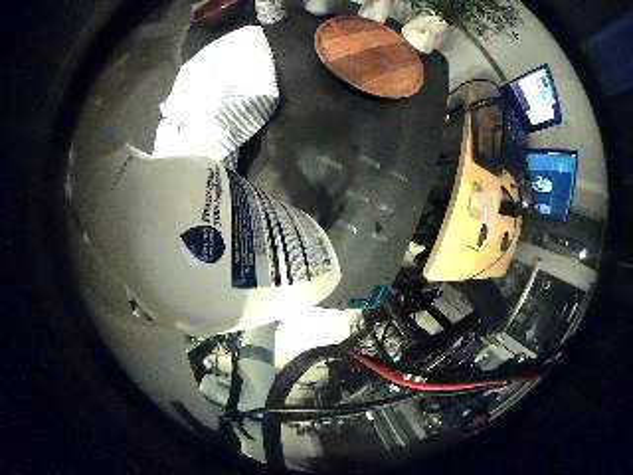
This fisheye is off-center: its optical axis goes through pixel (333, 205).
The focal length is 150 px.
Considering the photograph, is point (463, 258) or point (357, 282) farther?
point (463, 258)

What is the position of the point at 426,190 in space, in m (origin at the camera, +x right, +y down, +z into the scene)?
(0.221, -0.023, 0.332)

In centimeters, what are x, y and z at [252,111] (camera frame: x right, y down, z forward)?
(-13.7, -14.3, 19.7)

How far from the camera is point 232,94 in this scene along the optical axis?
183 mm

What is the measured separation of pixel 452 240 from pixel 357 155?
1.357 feet

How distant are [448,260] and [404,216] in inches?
11.21

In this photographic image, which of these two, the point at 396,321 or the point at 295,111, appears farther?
the point at 396,321

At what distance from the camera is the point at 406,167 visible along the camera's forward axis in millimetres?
312

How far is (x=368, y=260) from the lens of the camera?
0.320 metres

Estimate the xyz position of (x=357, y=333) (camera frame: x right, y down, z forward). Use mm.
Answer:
(229, 1508, 1306)

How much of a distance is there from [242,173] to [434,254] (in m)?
0.549

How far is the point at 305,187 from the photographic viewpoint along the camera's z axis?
0.272 meters

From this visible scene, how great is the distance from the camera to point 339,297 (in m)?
0.317

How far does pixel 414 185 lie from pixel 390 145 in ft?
0.354

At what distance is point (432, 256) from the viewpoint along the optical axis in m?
0.400

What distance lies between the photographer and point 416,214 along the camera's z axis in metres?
0.333

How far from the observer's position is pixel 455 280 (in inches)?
17.44

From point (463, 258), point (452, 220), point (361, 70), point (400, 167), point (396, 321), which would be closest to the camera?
point (361, 70)

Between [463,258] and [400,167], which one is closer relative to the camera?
[400,167]

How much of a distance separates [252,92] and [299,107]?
9.3 centimetres

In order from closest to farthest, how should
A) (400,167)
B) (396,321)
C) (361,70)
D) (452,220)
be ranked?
1. (361,70)
2. (400,167)
3. (452,220)
4. (396,321)

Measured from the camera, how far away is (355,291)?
324 mm

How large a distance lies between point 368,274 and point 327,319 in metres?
1.408
